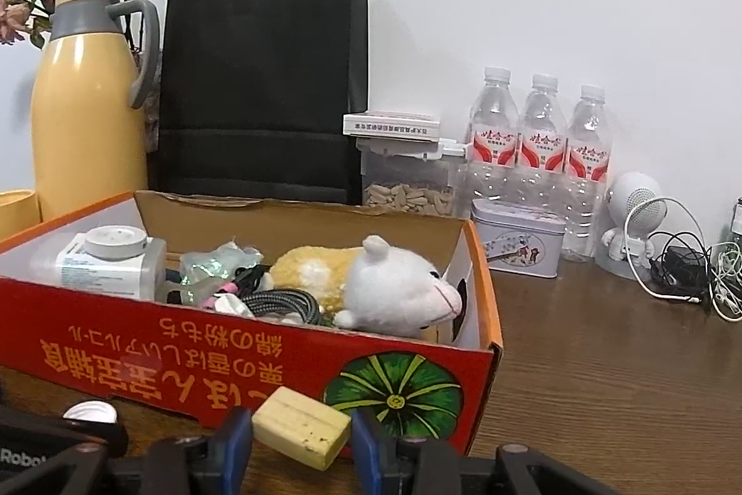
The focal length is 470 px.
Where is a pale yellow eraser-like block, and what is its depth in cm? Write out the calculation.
Pixel: (295, 425)
Edge pixels: (260, 407), (342, 447)
Size in pixels = sqrt((342 - 260)^2 + (447 - 407)^2) = 91 px
True size: about 3.0 cm
Depth = focal length * true size / size in pixels = 470 * 3.0 / 91 = 15.5 cm
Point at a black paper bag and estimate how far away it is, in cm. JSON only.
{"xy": [264, 58], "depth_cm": 48.4}
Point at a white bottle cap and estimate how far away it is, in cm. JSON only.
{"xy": [112, 242], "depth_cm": 26.3}
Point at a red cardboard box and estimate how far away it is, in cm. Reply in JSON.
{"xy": [198, 363], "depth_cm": 21.1}
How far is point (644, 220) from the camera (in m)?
0.448
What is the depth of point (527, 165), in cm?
49.2
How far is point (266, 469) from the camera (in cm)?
20.7
